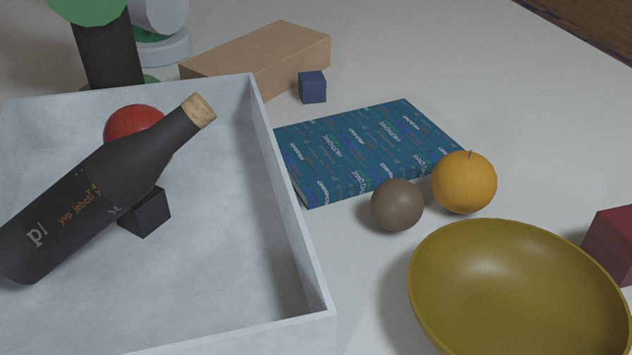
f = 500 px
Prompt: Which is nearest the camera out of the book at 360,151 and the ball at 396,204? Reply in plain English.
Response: The nearer one is the ball.

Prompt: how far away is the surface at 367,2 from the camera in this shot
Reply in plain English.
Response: Roughly 1102 millimetres from the viewpoint.

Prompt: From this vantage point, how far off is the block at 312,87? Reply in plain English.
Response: The depth is 738 millimetres.

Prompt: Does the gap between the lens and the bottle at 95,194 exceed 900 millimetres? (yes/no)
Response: no

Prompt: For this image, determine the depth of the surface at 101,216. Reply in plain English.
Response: The surface at 101,216 sits about 445 millimetres away.

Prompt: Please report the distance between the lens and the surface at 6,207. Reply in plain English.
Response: 544 millimetres.

